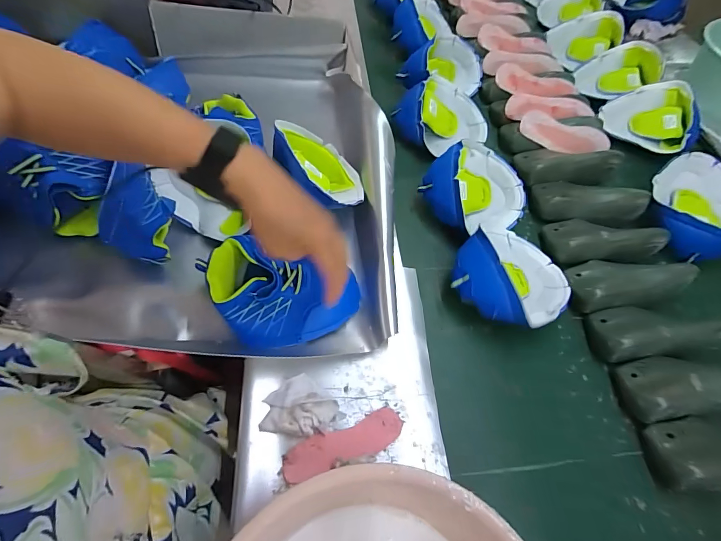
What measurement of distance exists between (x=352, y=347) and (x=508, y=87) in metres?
0.764

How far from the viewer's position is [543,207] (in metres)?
0.712

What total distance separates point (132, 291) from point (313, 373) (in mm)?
285

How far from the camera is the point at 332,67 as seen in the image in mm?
773

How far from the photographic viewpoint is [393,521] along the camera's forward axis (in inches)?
15.38

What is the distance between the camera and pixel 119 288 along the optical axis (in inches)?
20.47

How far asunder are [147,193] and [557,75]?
0.946 meters

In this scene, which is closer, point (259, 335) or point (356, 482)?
point (356, 482)

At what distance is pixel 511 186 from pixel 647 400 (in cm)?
42.0

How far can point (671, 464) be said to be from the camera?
48.0 centimetres

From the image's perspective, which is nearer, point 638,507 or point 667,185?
point 638,507

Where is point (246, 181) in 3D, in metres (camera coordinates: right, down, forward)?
(-0.101, -0.079, 0.324)

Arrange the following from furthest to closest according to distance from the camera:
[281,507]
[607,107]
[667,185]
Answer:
[607,107] > [667,185] > [281,507]

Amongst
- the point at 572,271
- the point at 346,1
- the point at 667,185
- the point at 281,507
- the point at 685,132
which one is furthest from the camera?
the point at 346,1

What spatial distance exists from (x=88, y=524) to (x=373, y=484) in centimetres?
22.1

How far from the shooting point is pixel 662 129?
862 millimetres

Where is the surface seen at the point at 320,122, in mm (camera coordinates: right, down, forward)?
(-91, -337, 827)

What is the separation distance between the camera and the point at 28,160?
1.533 ft

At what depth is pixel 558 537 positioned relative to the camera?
17.40 inches

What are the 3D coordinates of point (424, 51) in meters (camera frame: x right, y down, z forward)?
(0.142, -0.486, 0.810)

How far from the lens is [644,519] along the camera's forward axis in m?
0.465

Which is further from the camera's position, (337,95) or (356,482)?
(337,95)

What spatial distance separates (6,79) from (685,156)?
101.2 cm
